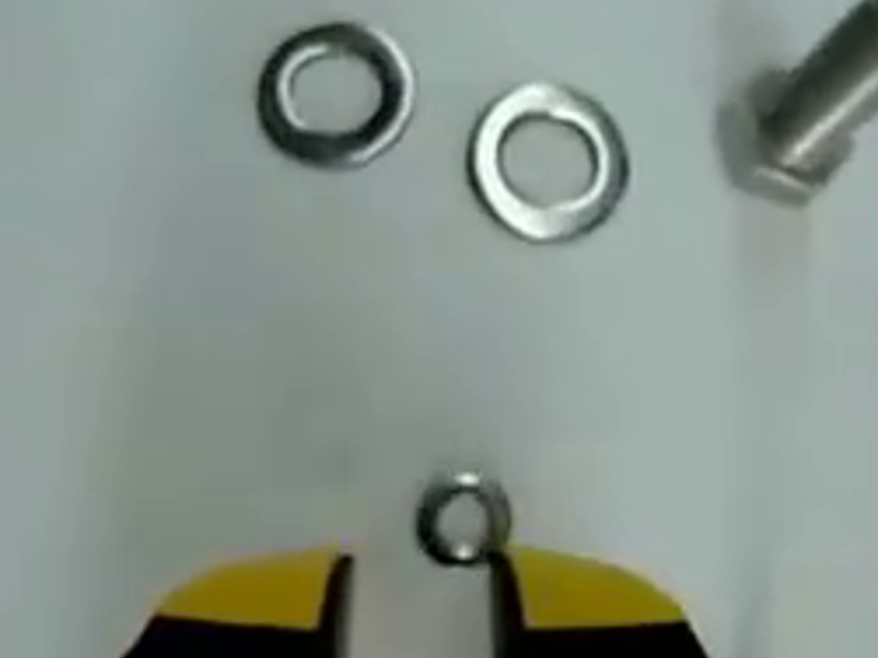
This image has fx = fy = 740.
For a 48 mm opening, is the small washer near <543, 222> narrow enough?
Yes.
